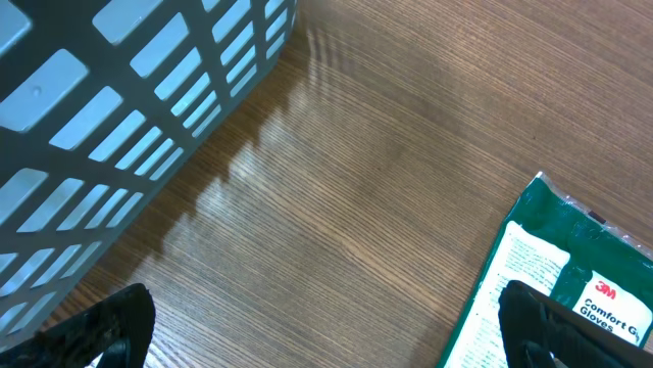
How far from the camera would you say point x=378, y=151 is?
273 mm
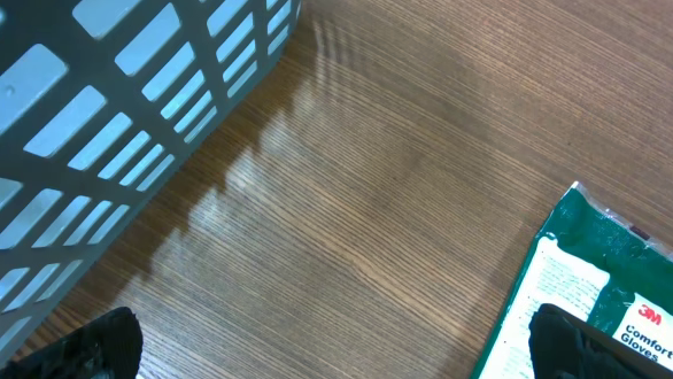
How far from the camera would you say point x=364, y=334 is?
246 mm
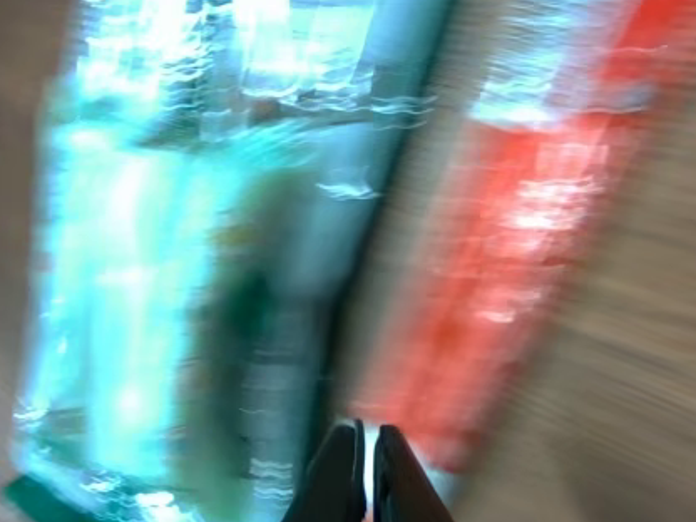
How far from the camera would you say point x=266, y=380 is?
148 mm
